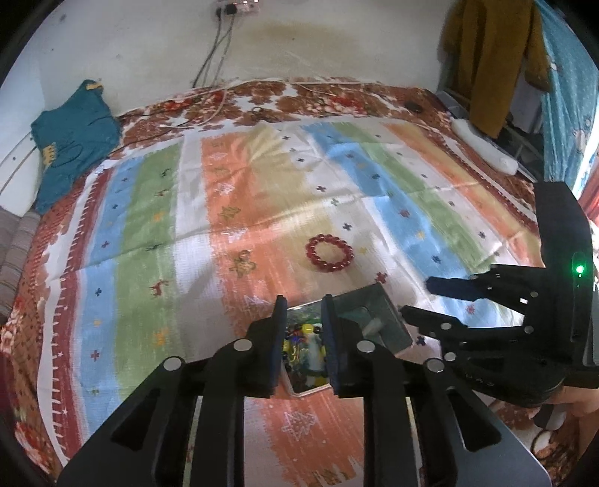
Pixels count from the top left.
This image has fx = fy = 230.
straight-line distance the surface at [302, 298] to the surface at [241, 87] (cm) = 90
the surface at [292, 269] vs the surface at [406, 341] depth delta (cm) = 12
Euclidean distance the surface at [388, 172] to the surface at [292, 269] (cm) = 37
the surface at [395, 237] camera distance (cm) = 40
